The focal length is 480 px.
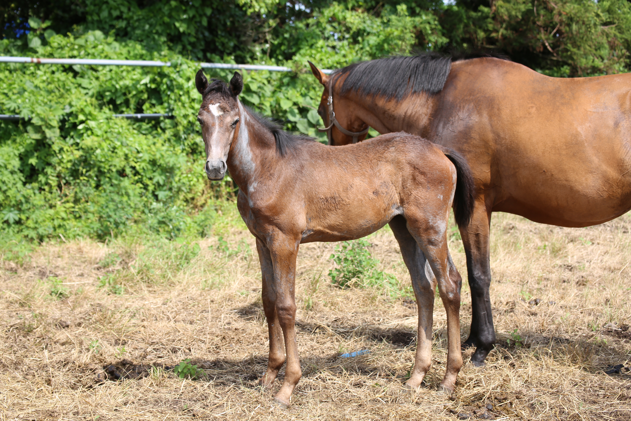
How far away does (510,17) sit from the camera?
10031 mm

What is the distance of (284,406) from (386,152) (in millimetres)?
1894

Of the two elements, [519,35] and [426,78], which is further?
[519,35]

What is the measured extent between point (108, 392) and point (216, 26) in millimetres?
7878

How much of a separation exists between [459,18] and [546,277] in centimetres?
701

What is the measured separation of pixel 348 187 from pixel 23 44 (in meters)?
7.61

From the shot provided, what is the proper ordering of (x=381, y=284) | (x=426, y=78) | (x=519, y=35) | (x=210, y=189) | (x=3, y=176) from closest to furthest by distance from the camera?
(x=426, y=78) → (x=381, y=284) → (x=3, y=176) → (x=210, y=189) → (x=519, y=35)

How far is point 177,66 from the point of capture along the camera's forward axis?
749 centimetres

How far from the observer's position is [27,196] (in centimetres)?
677

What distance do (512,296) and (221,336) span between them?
3063 mm

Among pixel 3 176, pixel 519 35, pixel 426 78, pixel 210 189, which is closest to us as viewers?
pixel 426 78

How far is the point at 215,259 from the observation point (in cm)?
589

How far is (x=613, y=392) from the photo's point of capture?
11.1 ft

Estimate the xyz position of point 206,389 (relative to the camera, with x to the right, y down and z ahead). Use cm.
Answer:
(-79, 130, 346)

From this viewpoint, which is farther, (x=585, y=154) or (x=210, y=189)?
(x=210, y=189)

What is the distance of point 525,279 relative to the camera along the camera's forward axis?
217 inches

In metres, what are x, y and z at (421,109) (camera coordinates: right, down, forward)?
(0.94, -0.89, 4.20)

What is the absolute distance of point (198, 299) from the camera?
16.6 ft

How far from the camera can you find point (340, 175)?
335 centimetres

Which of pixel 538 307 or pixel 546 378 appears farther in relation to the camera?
pixel 538 307

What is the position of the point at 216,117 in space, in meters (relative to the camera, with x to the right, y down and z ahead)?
(-0.62, -0.58, 2.96)

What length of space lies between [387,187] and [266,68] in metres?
5.33

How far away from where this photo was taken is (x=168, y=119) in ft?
25.4
